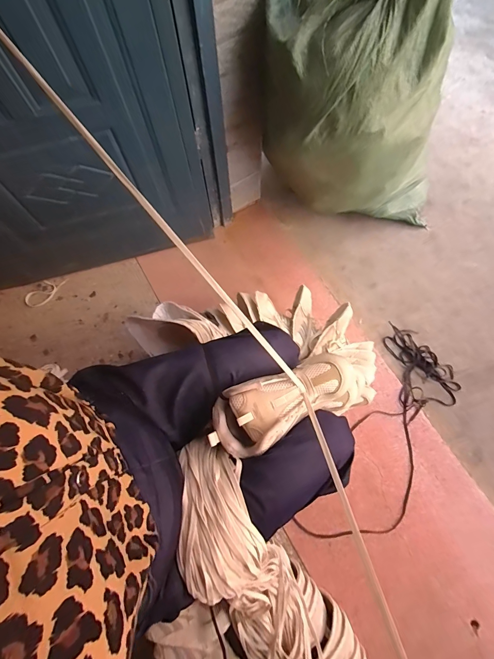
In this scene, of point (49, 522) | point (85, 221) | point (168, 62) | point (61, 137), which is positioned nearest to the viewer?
point (49, 522)

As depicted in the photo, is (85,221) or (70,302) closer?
(85,221)

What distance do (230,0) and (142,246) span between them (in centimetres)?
63.9

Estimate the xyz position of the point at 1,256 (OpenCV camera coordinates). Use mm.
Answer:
(-677, -202, 894)

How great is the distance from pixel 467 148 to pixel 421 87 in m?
0.847

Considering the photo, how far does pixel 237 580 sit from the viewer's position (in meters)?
0.431

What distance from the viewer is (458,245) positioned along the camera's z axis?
113.1 centimetres

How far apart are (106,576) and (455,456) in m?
0.941

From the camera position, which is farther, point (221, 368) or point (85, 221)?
point (85, 221)

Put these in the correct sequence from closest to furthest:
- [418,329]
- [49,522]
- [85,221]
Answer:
[49,522], [85,221], [418,329]

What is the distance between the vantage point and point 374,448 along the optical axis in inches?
35.15

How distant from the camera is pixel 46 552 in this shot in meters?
0.199

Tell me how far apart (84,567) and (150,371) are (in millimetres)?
303

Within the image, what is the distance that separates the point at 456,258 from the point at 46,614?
1.307 metres

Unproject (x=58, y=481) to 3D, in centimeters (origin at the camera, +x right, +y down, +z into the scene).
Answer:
(-13.2, 10.6, 22.6)

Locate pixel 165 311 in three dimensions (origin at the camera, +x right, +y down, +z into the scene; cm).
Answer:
(-20.8, -4.7, 83.1)

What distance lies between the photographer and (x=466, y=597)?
2.620ft

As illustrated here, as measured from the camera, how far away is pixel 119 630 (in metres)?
0.215

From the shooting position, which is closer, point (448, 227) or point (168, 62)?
point (168, 62)

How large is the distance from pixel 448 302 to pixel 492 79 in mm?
1181

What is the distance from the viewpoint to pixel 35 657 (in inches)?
6.85

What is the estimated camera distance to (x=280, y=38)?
0.592 meters

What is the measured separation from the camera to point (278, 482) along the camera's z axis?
1.447 ft
